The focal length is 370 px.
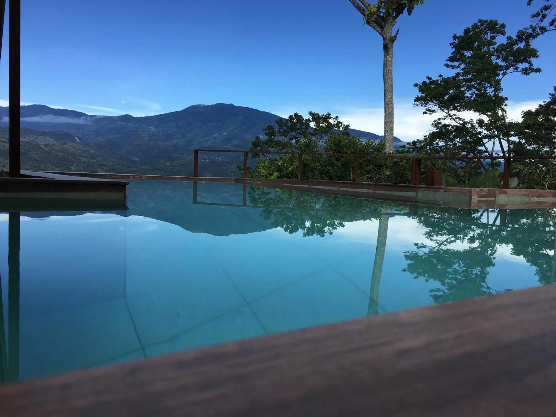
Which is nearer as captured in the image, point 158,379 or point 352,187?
point 158,379

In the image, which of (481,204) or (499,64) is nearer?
(481,204)

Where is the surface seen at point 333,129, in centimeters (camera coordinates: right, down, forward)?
(267, -378, 1770)

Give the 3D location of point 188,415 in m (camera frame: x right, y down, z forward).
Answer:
(-0.06, 0.14, 0.26)

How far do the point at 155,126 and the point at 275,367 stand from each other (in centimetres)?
8122

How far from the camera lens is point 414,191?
5.78m

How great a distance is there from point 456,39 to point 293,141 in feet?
28.1

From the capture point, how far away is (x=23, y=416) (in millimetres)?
244

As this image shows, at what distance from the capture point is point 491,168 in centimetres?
723

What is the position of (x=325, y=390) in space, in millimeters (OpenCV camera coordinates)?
(40, 150, 305)

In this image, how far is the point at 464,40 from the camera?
44.7 feet

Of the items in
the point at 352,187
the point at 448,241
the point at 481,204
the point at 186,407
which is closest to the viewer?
the point at 186,407

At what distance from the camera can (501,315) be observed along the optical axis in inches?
19.5

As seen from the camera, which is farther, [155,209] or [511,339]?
[155,209]

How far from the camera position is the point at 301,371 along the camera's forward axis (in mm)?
328

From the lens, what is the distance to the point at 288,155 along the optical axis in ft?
32.3

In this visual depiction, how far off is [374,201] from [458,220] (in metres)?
1.75

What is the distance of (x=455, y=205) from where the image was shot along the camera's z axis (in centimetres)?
492

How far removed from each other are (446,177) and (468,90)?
333 inches

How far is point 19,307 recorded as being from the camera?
1.28m

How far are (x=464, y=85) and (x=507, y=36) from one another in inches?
79.6

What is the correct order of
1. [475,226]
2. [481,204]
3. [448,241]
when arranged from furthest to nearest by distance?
[481,204]
[475,226]
[448,241]

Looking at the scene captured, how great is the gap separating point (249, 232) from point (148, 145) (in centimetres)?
6083
